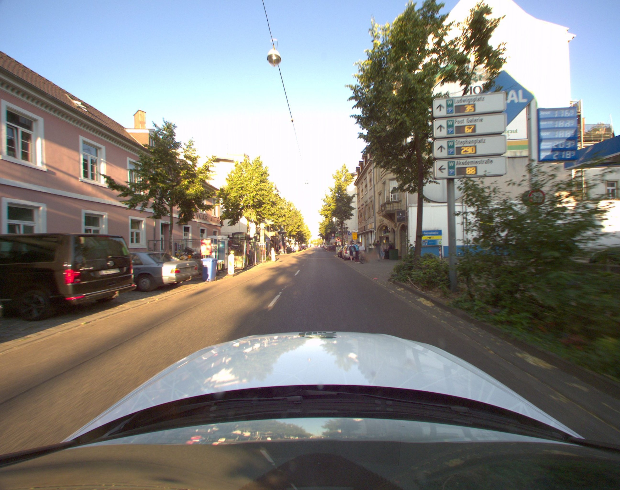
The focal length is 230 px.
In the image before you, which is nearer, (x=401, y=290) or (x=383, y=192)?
(x=401, y=290)

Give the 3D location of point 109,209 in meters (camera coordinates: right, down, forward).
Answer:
(-12.16, -1.99, 13.80)

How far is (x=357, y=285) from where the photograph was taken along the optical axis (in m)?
8.61

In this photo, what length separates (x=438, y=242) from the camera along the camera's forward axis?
59.8ft

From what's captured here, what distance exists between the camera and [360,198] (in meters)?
38.4

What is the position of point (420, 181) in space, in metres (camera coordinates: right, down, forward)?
(3.90, -2.24, 8.51)

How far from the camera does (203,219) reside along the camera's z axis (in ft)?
82.3

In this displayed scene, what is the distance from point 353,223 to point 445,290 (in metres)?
49.3

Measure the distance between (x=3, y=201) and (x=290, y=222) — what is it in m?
41.0

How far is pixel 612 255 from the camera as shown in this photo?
2.97m

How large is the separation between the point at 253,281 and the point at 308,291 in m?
3.79

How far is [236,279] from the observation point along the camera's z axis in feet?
37.4

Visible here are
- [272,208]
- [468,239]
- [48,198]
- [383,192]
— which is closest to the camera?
[468,239]

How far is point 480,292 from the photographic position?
4739 mm

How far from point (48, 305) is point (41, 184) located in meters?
9.15

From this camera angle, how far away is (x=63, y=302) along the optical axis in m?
5.10

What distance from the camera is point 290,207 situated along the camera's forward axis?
50.4 m

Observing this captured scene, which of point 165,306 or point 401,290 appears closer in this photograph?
point 165,306

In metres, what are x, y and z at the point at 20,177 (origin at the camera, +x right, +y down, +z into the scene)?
(-12.25, -2.71, 9.68)

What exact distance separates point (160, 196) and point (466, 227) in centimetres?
1377

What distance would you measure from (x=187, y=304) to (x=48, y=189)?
34.2 feet

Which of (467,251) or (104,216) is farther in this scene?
(104,216)

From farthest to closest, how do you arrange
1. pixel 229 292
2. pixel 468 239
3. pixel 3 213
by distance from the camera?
pixel 3 213 → pixel 229 292 → pixel 468 239
